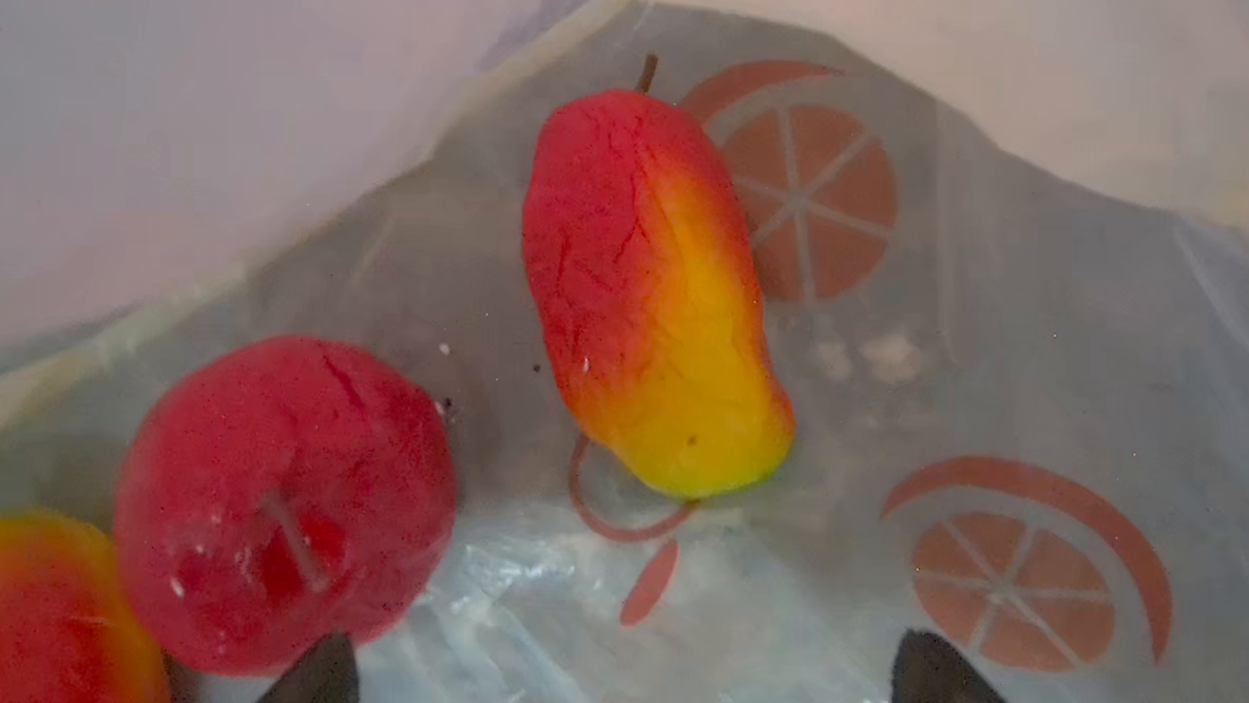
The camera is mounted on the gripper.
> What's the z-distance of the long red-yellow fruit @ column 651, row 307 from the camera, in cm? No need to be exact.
14 centimeters.
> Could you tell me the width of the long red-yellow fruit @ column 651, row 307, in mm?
45 millimeters.
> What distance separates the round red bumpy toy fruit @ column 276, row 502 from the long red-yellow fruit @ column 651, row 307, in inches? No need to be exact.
3 inches.
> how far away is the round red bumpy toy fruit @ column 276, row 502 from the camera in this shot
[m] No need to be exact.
0.13 meters.
